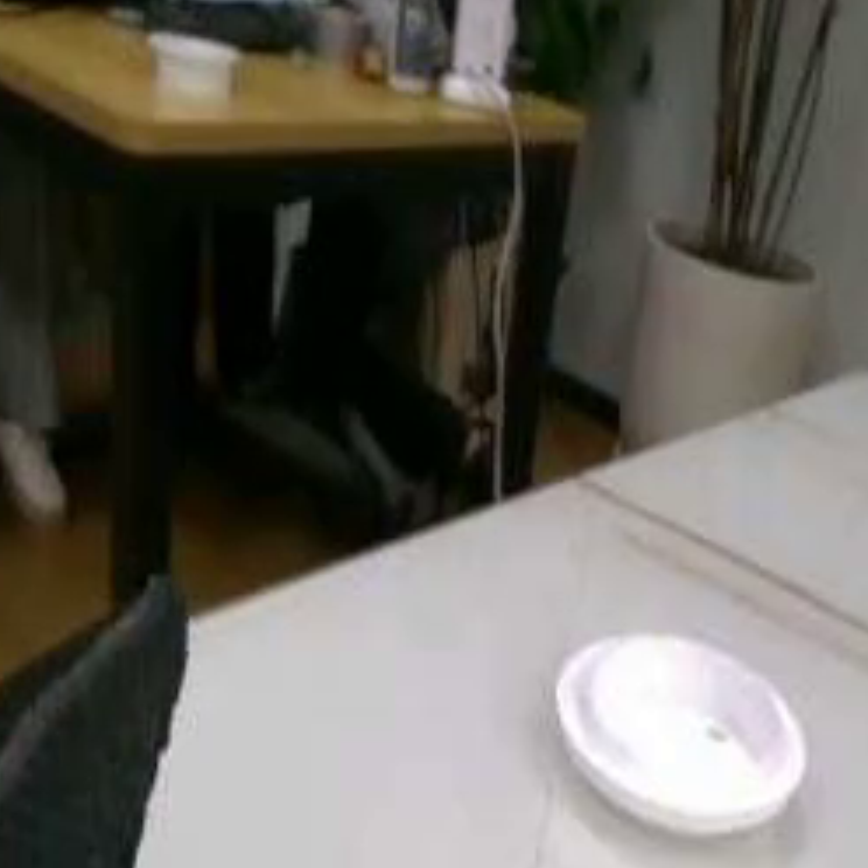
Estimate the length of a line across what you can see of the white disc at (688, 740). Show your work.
Actual size ~ 9.1 cm
Edge pixels: (557, 675), (795, 794)
Apparent size = sqrt((795 - 557)**2 + (794 - 675)**2) = 266 px
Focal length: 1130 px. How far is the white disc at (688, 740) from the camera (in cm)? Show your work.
Depth = focal length * actual size / apparent size = 1130 * 9.1 / 266 = 38.7 cm
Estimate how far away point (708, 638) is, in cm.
49.3
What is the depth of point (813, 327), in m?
2.60
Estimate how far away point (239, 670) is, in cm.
40.6
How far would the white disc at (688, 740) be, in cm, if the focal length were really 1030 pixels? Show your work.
Depth = focal length * actual size / apparent size = 1030 * 9.1 / 266 = 35.2 cm
